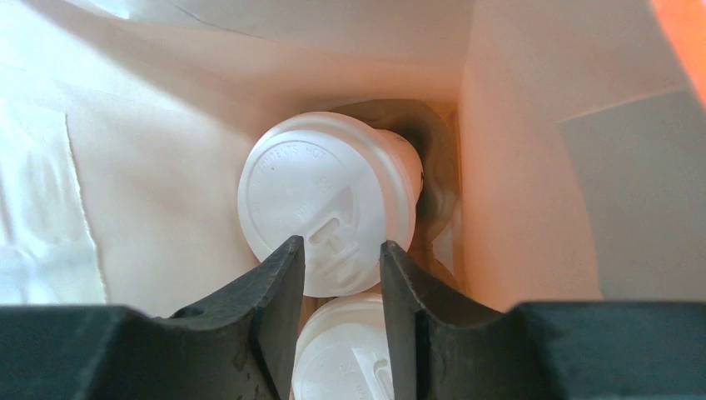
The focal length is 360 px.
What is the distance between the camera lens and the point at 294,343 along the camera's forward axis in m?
0.118

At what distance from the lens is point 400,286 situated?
0.098 metres

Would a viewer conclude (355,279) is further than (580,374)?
Yes

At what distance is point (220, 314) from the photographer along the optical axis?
0.074 metres

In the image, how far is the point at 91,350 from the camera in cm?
3.2

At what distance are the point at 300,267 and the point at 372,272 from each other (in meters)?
0.036

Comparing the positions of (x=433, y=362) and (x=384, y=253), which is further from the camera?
(x=384, y=253)

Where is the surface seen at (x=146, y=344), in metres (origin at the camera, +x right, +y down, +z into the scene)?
(-0.022, 0.015, 0.038)

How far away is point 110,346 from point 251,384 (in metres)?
0.042

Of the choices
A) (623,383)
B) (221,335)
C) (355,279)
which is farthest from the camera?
(355,279)

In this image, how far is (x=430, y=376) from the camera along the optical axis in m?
0.064

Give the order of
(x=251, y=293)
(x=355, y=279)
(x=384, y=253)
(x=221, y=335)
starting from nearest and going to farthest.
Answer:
(x=221, y=335) < (x=251, y=293) < (x=384, y=253) < (x=355, y=279)

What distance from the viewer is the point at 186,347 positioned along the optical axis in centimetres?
4.6

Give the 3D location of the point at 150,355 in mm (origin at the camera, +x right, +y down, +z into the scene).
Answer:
(-22, 17, 39)

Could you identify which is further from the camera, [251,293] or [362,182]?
[362,182]

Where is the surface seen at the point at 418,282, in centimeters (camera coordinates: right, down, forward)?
(1.9, 2.1, 9.7)

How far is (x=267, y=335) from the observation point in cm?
8.1

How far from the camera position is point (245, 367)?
64mm

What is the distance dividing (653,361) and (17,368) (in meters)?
0.056

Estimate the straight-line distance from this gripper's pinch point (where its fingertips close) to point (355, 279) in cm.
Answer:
1.9

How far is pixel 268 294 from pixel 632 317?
7.3 cm

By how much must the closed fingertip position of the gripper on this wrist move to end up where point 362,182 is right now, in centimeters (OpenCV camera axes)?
(0.9, -2.7, 0.1)

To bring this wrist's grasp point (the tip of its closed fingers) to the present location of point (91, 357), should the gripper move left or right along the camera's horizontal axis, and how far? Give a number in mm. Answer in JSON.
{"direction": "left", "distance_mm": 20}

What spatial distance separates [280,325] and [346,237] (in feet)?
0.215

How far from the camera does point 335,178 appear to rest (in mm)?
152
